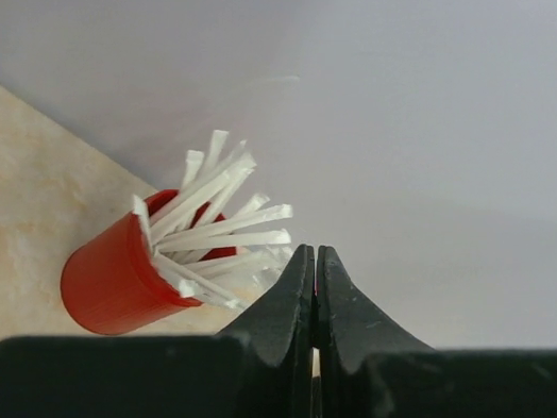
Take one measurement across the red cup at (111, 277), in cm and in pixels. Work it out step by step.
Actual size: about 9.9 cm
Edge pixels: (86, 244), (147, 323)
Size in the image = sqrt((147 - 86)^2 + (323 - 244)^2) = 100 px
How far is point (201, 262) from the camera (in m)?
0.44
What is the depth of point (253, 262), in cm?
42.3
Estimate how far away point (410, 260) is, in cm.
67.5
